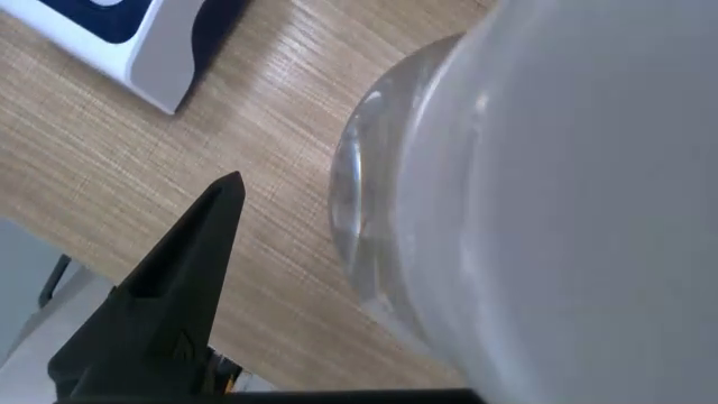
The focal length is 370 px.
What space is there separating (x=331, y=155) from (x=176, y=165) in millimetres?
88

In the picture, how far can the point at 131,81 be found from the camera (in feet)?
0.543

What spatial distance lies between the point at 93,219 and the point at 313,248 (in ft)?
0.416

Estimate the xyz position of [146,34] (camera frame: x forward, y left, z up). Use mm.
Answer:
(159, 93, 73)

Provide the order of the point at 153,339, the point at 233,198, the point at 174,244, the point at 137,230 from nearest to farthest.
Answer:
the point at 153,339
the point at 174,244
the point at 233,198
the point at 137,230

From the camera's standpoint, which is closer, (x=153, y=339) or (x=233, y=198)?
(x=153, y=339)

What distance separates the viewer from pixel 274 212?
0.210 metres

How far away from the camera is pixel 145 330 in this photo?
6.7 cm

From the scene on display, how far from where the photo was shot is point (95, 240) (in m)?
0.207

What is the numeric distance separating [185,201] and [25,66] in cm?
12.2

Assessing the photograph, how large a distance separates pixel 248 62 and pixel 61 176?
0.126 m

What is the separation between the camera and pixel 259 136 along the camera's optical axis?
208mm

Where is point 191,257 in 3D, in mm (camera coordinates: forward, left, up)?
(84, 38, -13)

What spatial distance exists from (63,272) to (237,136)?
2.893 ft

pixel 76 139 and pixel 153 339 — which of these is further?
pixel 76 139

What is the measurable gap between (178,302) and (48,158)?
19.8 centimetres

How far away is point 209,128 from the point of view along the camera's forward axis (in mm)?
208

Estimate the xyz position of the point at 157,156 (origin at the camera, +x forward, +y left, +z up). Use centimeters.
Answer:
(20.7, 11.4, 2.5)

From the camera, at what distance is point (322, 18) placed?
0.693 ft

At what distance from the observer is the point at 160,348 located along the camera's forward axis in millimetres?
68

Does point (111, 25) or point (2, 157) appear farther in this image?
point (2, 157)

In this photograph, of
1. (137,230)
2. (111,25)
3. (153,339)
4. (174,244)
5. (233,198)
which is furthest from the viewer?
(137,230)

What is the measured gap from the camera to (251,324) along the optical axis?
0.693 ft
